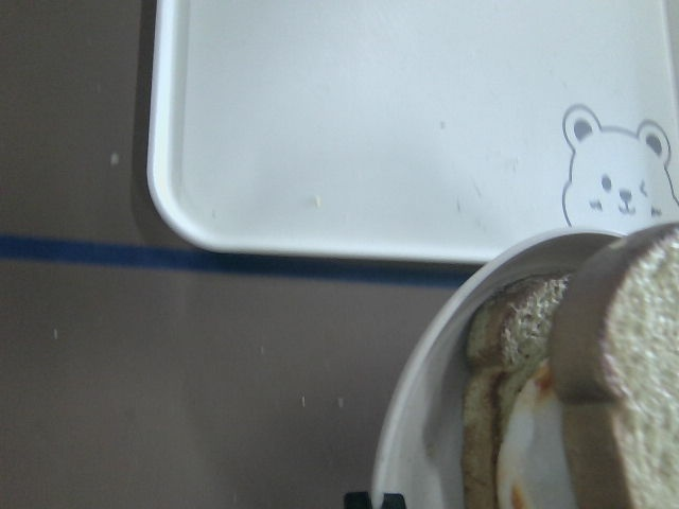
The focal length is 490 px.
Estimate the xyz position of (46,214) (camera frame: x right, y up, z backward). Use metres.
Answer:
(-0.127, 0.019, -0.213)

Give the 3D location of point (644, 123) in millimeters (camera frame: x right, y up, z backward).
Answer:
(200, 88, -323)

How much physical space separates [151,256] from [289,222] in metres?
0.067

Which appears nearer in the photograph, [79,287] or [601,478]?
[601,478]

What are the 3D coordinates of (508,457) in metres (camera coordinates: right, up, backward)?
(0.054, -0.064, -0.157)

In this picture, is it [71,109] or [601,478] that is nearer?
[601,478]

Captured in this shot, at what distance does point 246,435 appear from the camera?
0.231 metres

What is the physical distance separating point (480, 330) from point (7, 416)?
19.1 centimetres

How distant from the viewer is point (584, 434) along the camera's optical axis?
12.4 cm

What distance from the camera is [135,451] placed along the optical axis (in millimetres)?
214

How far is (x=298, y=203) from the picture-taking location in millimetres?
252

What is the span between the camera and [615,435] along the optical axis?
0.116 metres

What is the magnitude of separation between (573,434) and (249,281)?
0.157 m

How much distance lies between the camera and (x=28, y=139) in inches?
8.43

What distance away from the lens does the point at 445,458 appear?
0.187 m

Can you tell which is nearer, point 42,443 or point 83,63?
point 42,443

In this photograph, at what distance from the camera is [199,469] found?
8.74 inches

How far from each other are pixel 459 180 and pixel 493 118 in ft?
0.149

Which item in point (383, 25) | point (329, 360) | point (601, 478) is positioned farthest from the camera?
point (383, 25)

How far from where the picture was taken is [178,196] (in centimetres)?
23.2

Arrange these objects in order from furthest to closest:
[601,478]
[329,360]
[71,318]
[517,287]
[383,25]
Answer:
[383,25] > [329,360] > [71,318] > [517,287] > [601,478]

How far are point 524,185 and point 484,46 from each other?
0.284ft

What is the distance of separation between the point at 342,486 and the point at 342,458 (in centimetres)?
1.3
